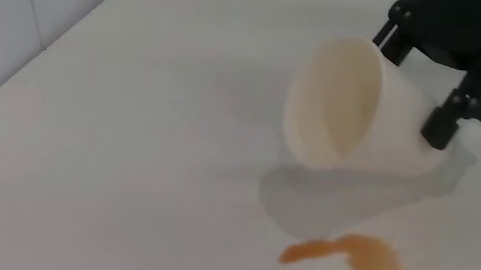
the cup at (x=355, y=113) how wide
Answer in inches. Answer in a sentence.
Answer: A gripper closing on the cup at (x=355, y=113) needs an opening of about 3.3 inches.
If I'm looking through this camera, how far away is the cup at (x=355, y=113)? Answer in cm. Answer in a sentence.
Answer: The depth of the cup at (x=355, y=113) is 41.2 centimeters.
